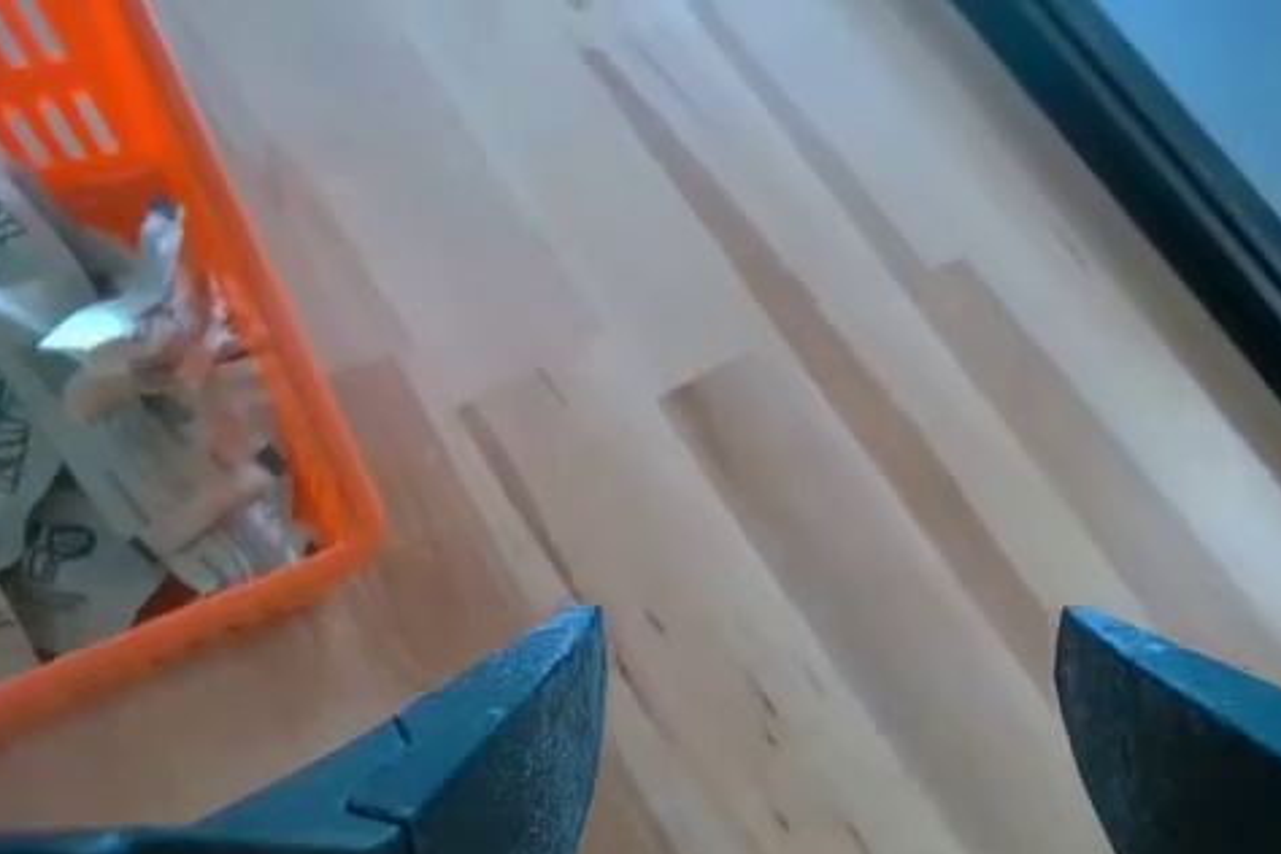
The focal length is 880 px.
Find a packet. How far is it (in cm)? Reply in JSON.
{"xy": [82, 582], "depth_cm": 17.8}
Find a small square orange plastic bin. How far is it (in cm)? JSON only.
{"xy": [87, 106], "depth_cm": 20.1}
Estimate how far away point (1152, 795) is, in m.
0.085
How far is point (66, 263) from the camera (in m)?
0.184
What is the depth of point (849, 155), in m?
0.285
